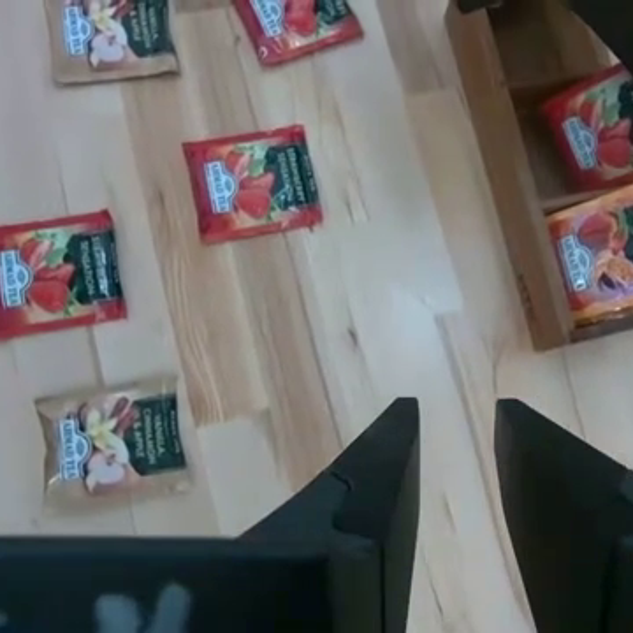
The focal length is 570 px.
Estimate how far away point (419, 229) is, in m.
0.37
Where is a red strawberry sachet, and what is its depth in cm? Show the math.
Location: (51, 264)
Edge pixels: (42, 222), (58, 328)
Size in pixels = √((58 - 42)² + (328 - 222)²) = 107 px
Real size ≈ 6.4 cm
Distance from the camera = focal length · real size / size in pixels = 570 · 6.4 / 107 = 34.1 cm
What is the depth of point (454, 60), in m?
0.39
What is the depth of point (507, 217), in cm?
36.4
